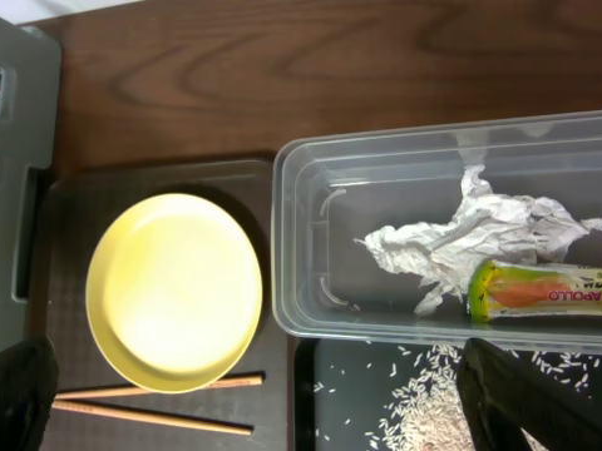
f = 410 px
how far is the crumpled tissue located at (457,238) off the gripper centerline, left or right (inches)? Use signs: + is right. 6.0
Sideways adjustment for the green-and-orange wrapper located at (563,288) (inches)? Positive means right. 8.4
What's the forward offset of the crumpled tissue located at (457,238) from the fingertips along the tool axis (inches)? 8.0
